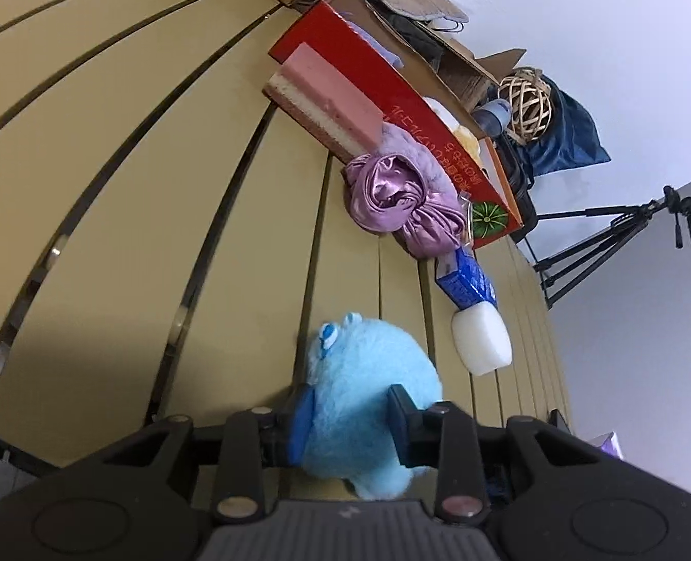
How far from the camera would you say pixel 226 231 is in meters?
0.18

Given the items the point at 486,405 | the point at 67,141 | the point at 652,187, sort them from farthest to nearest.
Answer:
the point at 652,187
the point at 486,405
the point at 67,141

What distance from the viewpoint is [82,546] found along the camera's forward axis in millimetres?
38

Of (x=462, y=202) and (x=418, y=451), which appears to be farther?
(x=462, y=202)

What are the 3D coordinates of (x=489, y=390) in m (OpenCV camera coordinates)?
(0.132, 0.100, 0.326)

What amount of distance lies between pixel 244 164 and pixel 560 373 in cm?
61.3

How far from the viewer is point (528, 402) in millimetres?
395

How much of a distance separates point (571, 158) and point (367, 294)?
982 mm

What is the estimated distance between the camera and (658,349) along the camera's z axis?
5.295ft

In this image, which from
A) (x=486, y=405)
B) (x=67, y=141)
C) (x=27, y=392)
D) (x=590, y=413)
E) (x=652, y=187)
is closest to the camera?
(x=27, y=392)

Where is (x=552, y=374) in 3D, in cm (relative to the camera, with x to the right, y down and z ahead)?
(32.8, 14.5, 53.4)

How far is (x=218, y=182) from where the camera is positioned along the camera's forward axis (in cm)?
18.9

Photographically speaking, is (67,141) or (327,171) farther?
(327,171)

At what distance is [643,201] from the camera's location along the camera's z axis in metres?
1.20

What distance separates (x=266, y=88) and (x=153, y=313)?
0.20 meters

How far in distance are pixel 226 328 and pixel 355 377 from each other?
5.7 centimetres

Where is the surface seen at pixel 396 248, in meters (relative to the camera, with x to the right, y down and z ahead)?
(0.041, -0.026, 0.305)

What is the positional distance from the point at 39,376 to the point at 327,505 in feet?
0.33

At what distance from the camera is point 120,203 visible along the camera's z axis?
0.14 metres

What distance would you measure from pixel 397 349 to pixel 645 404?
220.3 centimetres

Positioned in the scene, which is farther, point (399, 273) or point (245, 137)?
point (399, 273)

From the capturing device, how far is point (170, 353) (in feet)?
0.45

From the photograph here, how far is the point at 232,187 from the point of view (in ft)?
0.69
